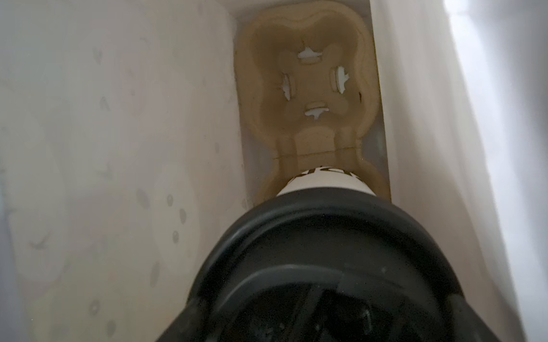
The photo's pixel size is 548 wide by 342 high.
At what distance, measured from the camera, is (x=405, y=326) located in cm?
7.9

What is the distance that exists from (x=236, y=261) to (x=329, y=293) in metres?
0.029

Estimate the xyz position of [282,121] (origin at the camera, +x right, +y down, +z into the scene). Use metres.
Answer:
(0.008, -0.038, 0.260)

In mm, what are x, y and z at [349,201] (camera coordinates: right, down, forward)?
(22, 8, 93)

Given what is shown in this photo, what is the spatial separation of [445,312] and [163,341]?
6.6cm

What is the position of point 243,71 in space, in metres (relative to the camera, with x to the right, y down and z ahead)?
(-0.021, -0.071, 0.245)

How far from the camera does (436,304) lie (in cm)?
8.0

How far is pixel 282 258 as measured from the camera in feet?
0.279

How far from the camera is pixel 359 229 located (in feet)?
0.300

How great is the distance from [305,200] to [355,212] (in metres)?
0.015

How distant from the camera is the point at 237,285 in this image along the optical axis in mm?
88

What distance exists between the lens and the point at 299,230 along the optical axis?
93mm

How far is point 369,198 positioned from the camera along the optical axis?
9.2 centimetres

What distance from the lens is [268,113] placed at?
0.252m

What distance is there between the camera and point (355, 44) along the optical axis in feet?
0.742
